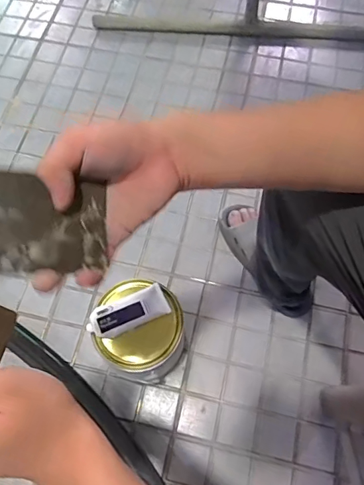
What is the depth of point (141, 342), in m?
0.758
